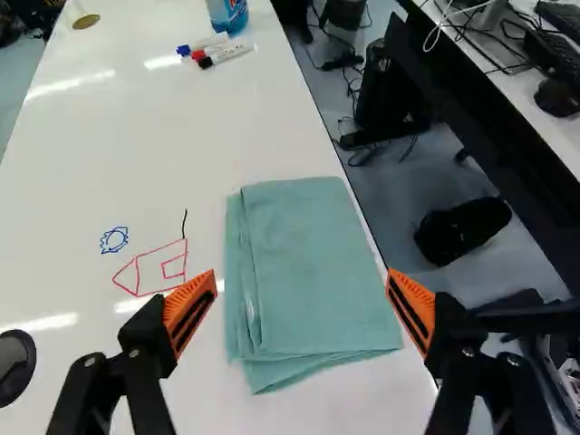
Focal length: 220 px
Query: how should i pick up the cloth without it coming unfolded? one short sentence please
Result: grip all the layers together at an edge and lift slowly.
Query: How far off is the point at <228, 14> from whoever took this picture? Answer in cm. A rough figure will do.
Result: 46 cm
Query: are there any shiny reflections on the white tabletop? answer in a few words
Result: yes, bright light streaks
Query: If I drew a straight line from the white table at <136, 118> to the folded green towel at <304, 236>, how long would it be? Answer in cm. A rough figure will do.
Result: 40 cm
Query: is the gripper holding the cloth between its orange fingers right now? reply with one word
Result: no
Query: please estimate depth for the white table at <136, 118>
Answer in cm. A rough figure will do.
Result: 41 cm
